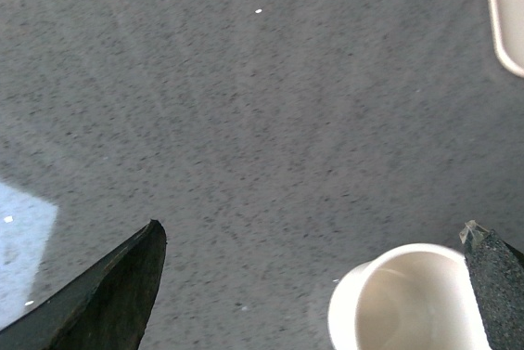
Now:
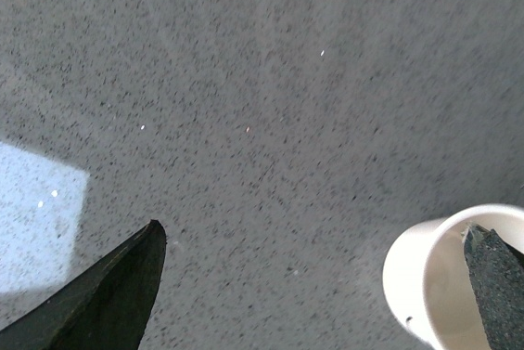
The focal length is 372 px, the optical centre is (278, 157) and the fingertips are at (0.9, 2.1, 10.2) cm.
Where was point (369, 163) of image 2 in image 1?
[321, 203]
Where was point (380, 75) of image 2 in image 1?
[336, 121]
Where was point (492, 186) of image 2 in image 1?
[437, 229]
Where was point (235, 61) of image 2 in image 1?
[200, 101]
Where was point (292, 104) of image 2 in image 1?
[252, 143]
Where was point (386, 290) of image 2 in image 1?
[331, 328]
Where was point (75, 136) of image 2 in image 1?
[37, 163]
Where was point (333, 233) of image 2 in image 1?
[283, 270]
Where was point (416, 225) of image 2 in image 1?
[361, 264]
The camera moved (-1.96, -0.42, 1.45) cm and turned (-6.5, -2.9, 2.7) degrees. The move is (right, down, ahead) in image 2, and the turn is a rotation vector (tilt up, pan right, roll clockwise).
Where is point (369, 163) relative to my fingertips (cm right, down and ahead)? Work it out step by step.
Same point in image 1: (321, 203)
Lens distortion: small
With the camera's turn undone = (321, 203) rotated by (6.5, 2.9, -2.7) degrees = (341, 158)
Disparity in x = 341 − 369 = -28 px
Pixels from centre = 341 − 278 = 63 px
Depth = (focal length × move right − pixels from centre × move ahead) / disparity = (372 × (-1.96) − 63 × 1.45) / (-28) = (-729.12 − 91.35) / (-28) = -820.47 / (-28) = 29.3 cm
Right of the camera = (x − centre x) × depth / focal length = (369 − 278) × 29.3 / 372 = 7.2 cm
Down from the camera = (y − centre y) × depth / focal length = (163 − 157) × 29.3 / 372 = 0.5 cm
Offset = (right, down, depth) − fingertips = (7.2, 0.5, 29.3) − (0.9, 2.1, 10.2) = (6.3, -1.6, 19.1) cm
Would closing now pinch that exact spot? no
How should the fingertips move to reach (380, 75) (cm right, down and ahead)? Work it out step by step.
Same point in image 1: (336, 121)
Lens distortion: small
With the camera's turn undone = (336, 121) rotated by (6.5, 2.9, -2.7) degrees = (354, 74)
Disparity in x = 354 − 380 = -26 px
Pixels from centre = 354 − 278 = 76 px
Depth = (focal length × move right − pixels from centre × move ahead) / disparity = (372 × (-1.96) − 76 × 1.45) / (-26) = (-729.12 − 110.2) / (-26) = -839.32 / (-26) = 32.3 cm
Right of the camera = (x − centre x) × depth / focal length = (380 − 278) × 32.3 / 372 = 8.9 cm
Down from the camera = (y − centre y) × depth / focal length = (75 − 157) × 32.3 / 372 = -7.1 cm
Offset = (right, down, depth) − fingertips = (8.9, -7.1, 32.3) − (0.9, 2.1, 10.2) = (8.0, -9.2, 22.1) cm
Would closing now pinch that exact spot? no
